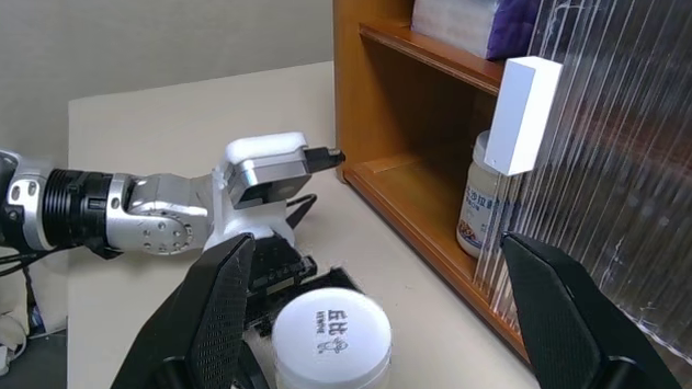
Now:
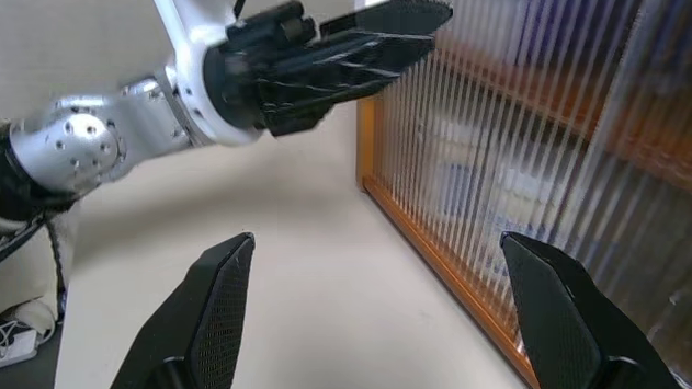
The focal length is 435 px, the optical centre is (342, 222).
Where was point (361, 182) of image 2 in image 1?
[342, 174]
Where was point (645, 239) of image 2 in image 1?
[598, 201]
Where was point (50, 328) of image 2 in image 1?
[22, 343]
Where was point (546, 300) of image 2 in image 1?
on the gripper
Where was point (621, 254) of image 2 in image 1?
[579, 217]
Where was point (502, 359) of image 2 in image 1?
[483, 323]
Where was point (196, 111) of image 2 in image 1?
moved
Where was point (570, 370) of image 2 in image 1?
on the gripper
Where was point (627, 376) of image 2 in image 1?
on the gripper
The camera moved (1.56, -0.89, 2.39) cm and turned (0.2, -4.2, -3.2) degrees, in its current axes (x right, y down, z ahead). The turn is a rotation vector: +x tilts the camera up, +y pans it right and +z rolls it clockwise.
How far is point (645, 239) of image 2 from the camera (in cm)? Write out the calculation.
Match in image 1: (598, 201)
Lens distortion: small
With the camera's turn undone = (598, 201) rotated by (-0.2, 4.2, 3.2) degrees = (644, 217)
Disparity in y = 217 - 239 = -22 px
Pixels from centre = 217 - 222 = -5 px
Depth = (focal length · move down - pixels from centre · move ahead) / disparity = (435 · (-0.89) - (-5) · 2.39) / (-22) = (-387.15 - (-11.95)) / (-22) = -375.2 / (-22) = 17.1 cm
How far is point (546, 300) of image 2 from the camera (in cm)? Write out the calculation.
Match in image 1: it moves with the camera, so can't triangulate
Estimated depth ≈ 8.7 cm
